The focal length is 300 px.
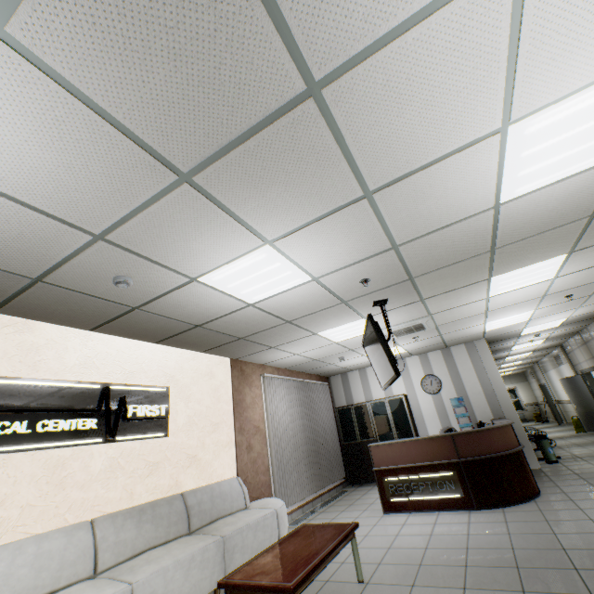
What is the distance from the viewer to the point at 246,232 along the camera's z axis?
2662 millimetres

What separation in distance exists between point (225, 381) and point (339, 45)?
18.7ft

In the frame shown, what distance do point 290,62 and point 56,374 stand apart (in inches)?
162

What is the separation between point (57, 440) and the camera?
3.32m

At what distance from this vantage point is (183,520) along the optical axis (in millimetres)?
4020

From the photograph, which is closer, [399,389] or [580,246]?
[580,246]

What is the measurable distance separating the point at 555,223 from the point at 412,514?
5237 millimetres

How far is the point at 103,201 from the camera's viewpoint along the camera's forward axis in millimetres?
2115

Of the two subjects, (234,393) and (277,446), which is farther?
(277,446)

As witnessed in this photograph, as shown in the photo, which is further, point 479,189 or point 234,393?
point 234,393

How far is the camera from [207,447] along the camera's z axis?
510 cm

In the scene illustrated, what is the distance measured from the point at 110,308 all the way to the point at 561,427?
19.8 meters

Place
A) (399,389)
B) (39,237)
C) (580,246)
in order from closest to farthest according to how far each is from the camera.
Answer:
(39,237), (580,246), (399,389)

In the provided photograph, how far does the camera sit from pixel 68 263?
8.76 feet

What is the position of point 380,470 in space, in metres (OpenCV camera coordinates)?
(1.66, 3.43, 5.89)

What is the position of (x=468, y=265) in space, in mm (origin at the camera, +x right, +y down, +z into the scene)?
(2306, -419, 4000)

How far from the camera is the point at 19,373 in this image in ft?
10.7

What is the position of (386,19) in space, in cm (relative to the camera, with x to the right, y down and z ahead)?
(42, -131, 140)

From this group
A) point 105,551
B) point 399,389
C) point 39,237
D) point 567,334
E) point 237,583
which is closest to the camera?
point 39,237

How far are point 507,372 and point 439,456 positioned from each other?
19.1 meters

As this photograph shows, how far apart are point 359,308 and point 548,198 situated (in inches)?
105

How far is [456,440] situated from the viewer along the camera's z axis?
17.8 feet

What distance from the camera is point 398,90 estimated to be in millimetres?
1719
